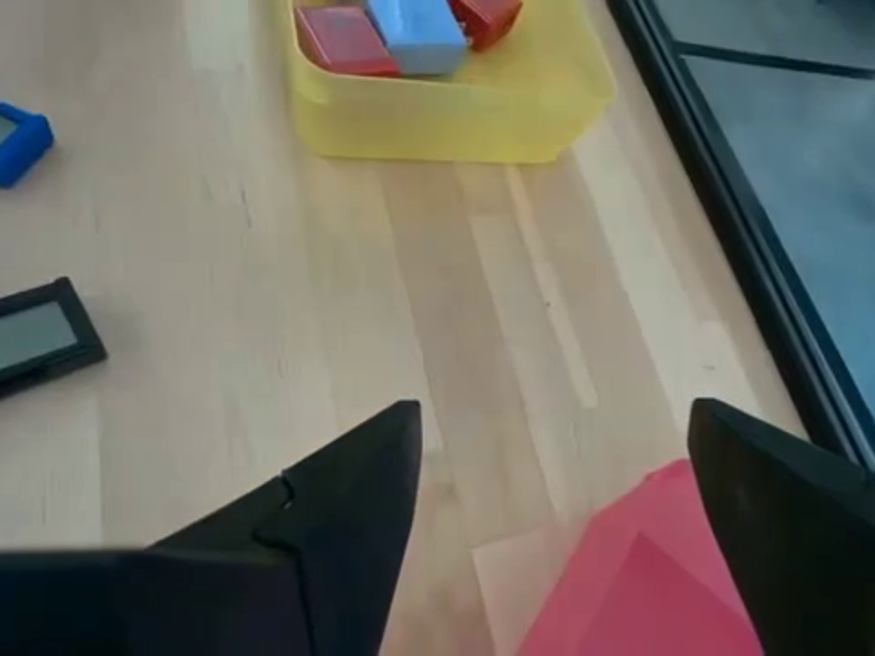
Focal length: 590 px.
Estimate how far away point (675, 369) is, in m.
0.364
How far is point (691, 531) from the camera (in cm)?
28.9
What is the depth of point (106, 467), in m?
0.232
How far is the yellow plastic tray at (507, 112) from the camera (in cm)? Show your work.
Actual size ≈ 18.8 cm
Opposite edges: (288, 82), (613, 82)
Size in the image = 613 - 288 = 325 px
Depth = focal length * actual size / size in the image = 590 * 18.8 / 325 = 34.1 cm
